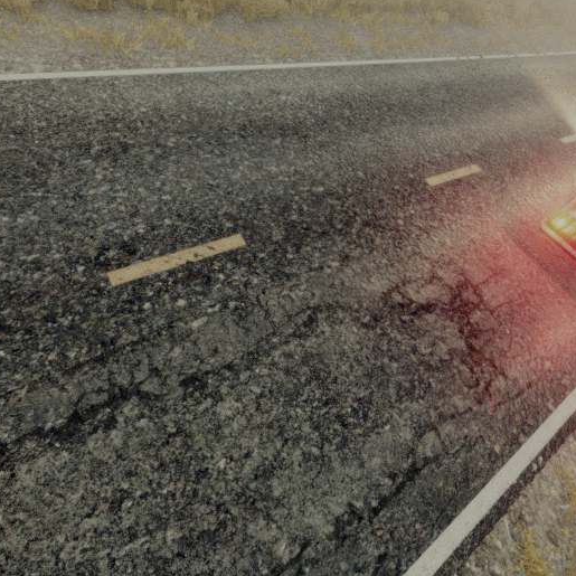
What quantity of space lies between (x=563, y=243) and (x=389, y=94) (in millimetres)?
4424

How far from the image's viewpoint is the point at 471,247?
5.33 m

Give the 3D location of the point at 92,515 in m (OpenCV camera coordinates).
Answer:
(-1.41, 1.64, 2.59)

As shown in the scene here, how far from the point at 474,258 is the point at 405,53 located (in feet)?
22.9

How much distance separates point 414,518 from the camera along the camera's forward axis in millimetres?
3201

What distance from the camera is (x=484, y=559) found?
3.29m

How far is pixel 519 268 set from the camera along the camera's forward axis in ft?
17.7

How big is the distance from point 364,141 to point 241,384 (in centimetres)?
470

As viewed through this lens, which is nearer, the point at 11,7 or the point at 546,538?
the point at 546,538

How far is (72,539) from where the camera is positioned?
2.50m

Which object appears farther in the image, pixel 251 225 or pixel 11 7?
pixel 11 7

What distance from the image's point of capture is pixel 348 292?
4263mm

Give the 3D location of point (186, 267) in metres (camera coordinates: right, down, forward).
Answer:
(-1.09, -0.21, 3.85)

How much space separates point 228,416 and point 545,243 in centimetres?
588

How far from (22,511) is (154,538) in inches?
36.1

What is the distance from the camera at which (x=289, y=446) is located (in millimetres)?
3200

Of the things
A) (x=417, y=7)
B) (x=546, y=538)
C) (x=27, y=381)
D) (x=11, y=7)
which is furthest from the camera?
(x=417, y=7)

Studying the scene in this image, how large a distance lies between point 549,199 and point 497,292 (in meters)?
3.16

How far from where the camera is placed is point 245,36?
7.25m

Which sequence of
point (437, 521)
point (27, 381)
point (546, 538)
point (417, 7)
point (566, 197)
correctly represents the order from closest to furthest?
1. point (27, 381)
2. point (437, 521)
3. point (546, 538)
4. point (566, 197)
5. point (417, 7)

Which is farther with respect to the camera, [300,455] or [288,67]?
[288,67]

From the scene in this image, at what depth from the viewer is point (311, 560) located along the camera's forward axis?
2822mm

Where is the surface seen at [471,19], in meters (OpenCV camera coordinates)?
(6.27, -9.15, 12.19)
